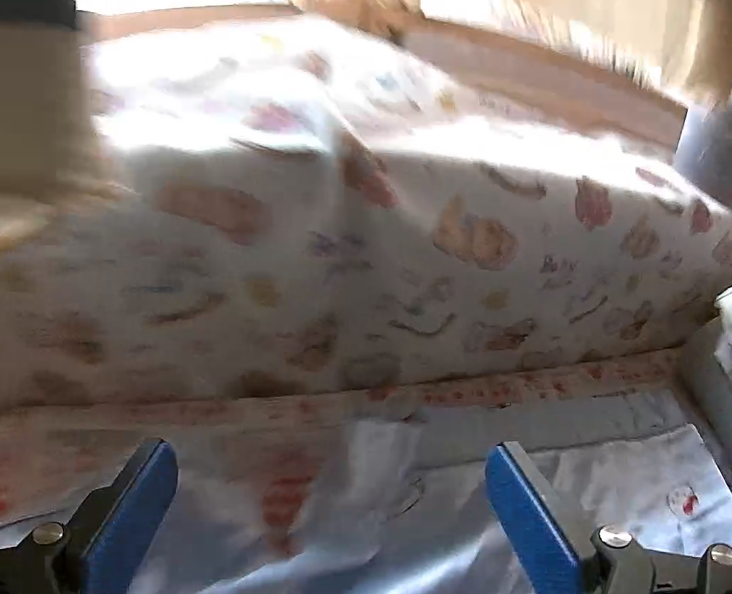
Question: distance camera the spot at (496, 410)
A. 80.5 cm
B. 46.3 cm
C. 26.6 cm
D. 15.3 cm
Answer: C

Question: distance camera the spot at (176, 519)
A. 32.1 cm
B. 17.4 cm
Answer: B

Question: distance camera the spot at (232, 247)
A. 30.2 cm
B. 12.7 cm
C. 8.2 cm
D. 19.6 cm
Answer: D

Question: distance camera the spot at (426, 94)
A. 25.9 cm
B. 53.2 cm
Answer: A

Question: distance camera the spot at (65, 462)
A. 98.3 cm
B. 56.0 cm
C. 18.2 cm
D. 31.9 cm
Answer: C

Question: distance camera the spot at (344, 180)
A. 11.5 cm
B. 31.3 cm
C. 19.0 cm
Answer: C

